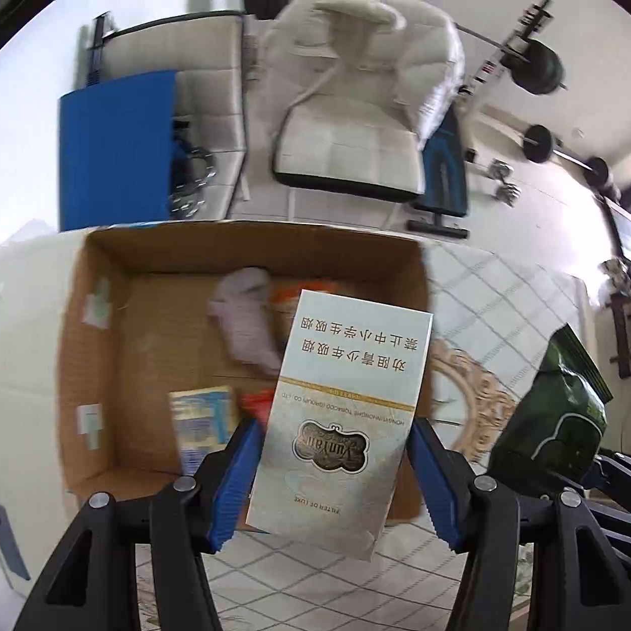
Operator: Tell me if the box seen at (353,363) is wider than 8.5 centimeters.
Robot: Nope.
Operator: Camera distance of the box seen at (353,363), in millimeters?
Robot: 107 millimeters.
